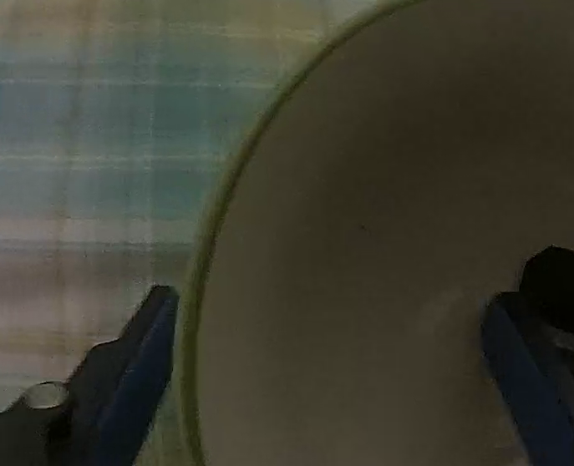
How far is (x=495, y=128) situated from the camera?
3.89 inches

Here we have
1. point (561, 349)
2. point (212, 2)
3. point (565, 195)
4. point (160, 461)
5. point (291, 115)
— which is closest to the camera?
point (291, 115)

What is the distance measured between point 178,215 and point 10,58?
8.7 cm

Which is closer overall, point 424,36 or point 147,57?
point 424,36

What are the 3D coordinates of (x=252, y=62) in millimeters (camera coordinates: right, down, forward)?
(-13, -62, 181)

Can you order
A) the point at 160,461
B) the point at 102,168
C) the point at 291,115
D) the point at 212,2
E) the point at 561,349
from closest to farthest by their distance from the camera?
the point at 291,115
the point at 561,349
the point at 160,461
the point at 102,168
the point at 212,2

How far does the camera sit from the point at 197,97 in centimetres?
17.1

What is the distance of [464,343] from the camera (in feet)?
0.363

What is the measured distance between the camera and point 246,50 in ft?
0.595

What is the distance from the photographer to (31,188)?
14.9 centimetres

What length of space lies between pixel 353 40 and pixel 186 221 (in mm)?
103

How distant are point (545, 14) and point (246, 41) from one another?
4.98 inches

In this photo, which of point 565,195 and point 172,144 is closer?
point 565,195

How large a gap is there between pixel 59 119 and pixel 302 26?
100 mm

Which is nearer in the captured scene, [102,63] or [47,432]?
[47,432]

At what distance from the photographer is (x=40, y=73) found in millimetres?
160

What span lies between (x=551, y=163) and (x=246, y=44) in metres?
0.122

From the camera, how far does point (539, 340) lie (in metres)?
0.090

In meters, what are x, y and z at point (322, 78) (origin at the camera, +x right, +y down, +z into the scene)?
(0.005, -0.020, 0.066)

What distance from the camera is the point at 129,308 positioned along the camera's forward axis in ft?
0.481

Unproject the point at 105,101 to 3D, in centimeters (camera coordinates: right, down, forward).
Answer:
(-6.3, -4.3, 16.3)

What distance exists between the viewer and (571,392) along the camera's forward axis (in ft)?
0.247

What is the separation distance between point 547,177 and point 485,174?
1.6 cm
